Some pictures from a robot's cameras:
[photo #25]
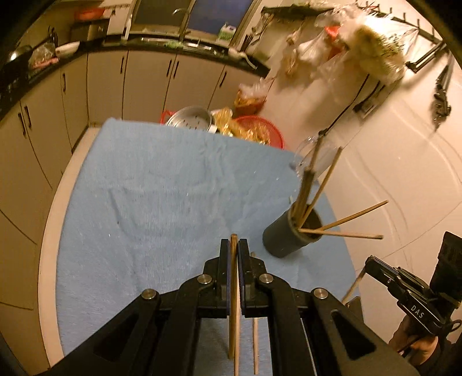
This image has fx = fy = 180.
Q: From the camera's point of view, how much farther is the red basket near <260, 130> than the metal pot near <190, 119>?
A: 0.141 m
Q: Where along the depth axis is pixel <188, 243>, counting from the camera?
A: 0.288 m
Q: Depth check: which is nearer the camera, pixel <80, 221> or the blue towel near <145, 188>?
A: Pixel <80, 221>
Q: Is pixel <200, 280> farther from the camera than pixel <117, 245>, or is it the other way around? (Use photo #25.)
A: Pixel <117, 245>
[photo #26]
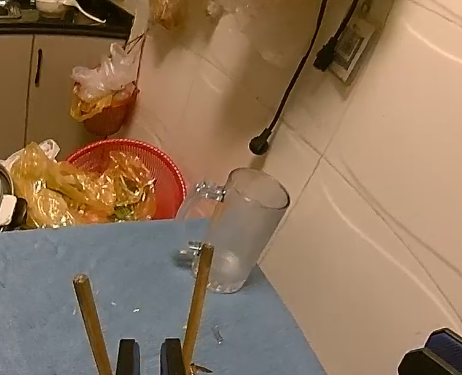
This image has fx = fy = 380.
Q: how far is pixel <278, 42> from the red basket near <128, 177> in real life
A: 0.507 m
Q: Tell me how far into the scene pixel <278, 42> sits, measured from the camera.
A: 0.594 m
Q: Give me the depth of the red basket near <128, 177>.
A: 0.907 m
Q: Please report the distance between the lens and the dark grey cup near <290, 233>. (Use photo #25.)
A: 0.280 m
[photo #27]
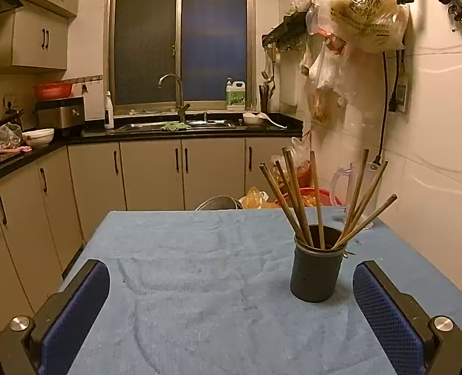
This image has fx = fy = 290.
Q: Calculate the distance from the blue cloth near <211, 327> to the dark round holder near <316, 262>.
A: 0.171 m
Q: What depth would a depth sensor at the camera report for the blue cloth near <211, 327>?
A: 0.361 m
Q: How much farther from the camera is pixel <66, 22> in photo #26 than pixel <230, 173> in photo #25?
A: 0.705 m
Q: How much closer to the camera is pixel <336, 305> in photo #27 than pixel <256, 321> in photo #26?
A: 0.074 m
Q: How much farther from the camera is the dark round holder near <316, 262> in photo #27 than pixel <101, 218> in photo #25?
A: 0.145 m
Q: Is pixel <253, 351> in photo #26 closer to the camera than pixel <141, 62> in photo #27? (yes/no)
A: Yes
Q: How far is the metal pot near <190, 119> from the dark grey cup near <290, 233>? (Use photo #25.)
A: 0.738 m
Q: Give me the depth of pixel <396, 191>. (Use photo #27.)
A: 0.767 m
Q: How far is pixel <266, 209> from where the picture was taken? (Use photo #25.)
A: 0.402 m
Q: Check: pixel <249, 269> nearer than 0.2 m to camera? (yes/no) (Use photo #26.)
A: No
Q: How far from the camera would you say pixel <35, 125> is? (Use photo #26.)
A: 1.282 m
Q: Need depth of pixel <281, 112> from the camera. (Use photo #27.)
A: 2.042 m
